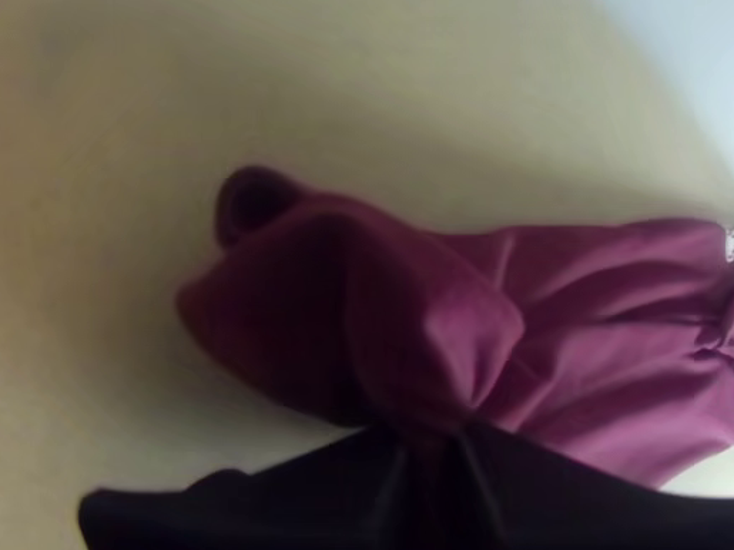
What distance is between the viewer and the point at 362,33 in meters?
0.215

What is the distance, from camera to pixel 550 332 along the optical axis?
22.5cm

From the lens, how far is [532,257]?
9.01 inches

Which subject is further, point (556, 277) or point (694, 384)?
point (694, 384)

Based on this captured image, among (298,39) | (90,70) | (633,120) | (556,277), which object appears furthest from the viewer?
(633,120)

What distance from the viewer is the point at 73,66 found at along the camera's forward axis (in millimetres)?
150

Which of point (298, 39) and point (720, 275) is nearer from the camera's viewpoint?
point (298, 39)

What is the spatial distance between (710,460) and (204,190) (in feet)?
1.448

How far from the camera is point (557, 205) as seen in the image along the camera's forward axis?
26.5 cm

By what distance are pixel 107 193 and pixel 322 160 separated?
8.6 cm

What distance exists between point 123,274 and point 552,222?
0.214m

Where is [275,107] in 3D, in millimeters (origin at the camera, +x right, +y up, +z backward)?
(-38, 68, -190)

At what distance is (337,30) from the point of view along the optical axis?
0.208 metres

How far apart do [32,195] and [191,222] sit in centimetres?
6.2

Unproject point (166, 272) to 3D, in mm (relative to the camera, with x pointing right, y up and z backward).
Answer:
(-70, 1, -162)

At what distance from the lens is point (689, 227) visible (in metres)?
0.325

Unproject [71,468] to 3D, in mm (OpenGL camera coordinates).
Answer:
(-102, -62, -135)

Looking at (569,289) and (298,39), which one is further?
(569,289)

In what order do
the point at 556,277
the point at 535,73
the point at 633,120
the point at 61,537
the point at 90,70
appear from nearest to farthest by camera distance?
the point at 61,537
the point at 90,70
the point at 556,277
the point at 535,73
the point at 633,120

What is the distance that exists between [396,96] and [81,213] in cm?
14.6

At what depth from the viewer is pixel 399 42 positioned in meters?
0.225

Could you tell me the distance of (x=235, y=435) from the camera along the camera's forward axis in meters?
0.165

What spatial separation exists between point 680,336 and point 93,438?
332mm
